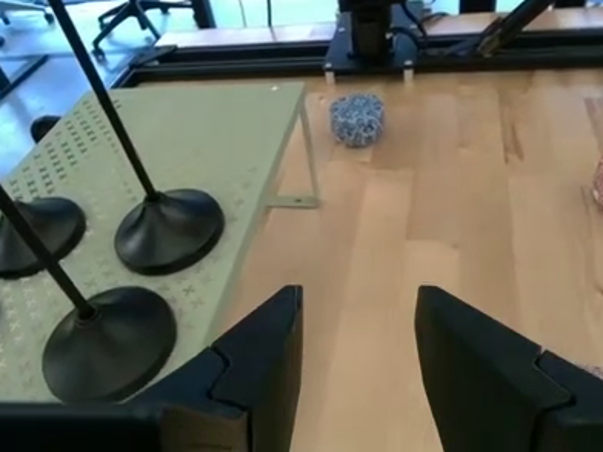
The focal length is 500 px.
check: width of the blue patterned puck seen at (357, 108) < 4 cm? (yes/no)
No
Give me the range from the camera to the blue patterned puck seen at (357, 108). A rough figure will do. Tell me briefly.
The blue patterned puck seen at (357, 108) sits 57 cm from the camera.
